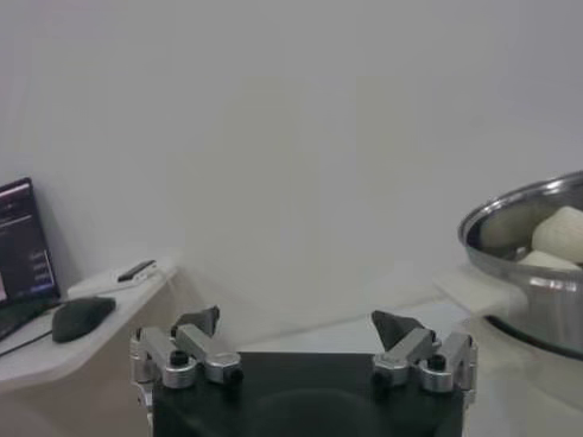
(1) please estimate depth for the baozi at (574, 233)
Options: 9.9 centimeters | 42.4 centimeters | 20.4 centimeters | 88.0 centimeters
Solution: 42.4 centimeters
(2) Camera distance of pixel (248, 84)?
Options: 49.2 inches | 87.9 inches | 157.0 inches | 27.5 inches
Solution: 27.5 inches
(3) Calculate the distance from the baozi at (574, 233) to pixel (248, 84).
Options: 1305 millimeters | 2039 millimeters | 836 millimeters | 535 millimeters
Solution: 535 millimeters
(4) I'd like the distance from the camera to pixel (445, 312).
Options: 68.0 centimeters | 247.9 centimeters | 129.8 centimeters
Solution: 68.0 centimeters
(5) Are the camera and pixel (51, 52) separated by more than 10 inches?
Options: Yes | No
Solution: Yes
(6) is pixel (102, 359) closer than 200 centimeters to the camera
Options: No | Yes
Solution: Yes
